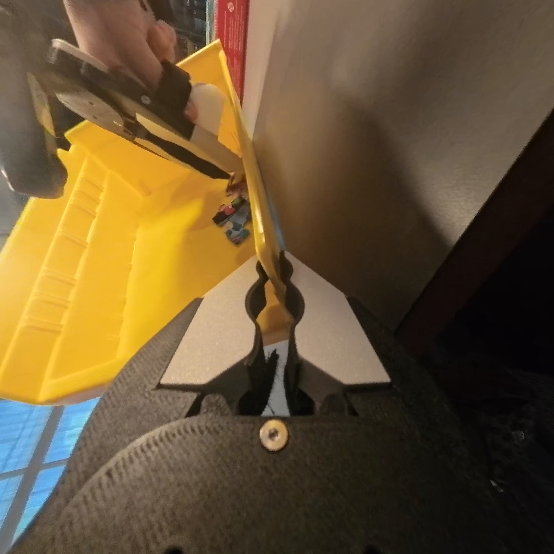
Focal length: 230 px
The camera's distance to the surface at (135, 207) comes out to 32 cm.
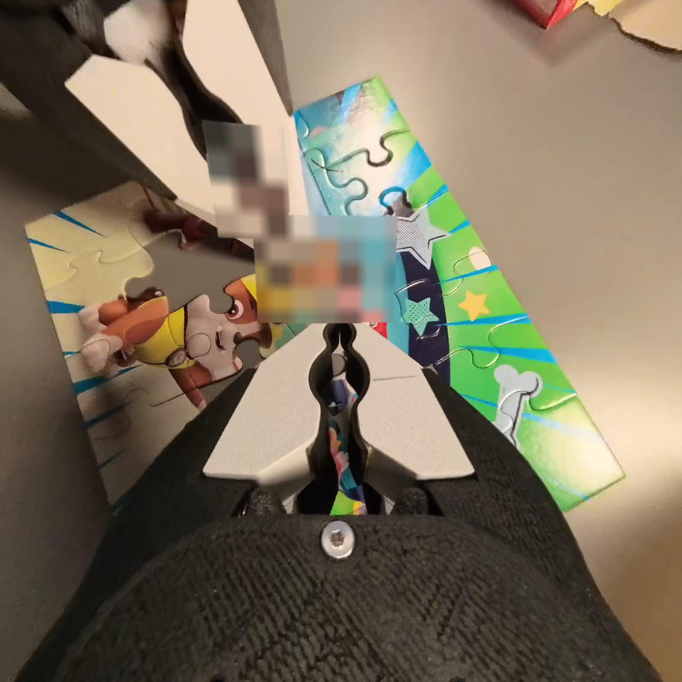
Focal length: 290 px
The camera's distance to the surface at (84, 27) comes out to 9 cm.
